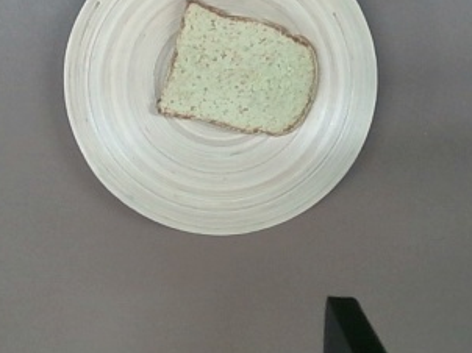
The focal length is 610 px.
- I'm curious how wide the bread at (244, 74) is.
[A] 141 mm
[B] 67 mm
[C] 623 mm
[D] 296 mm
- A
- Estimate the true distance between the bread at (244, 74) and the plate at (196, 175).
[A] 56 mm
[B] 235 mm
[C] 115 mm
- C
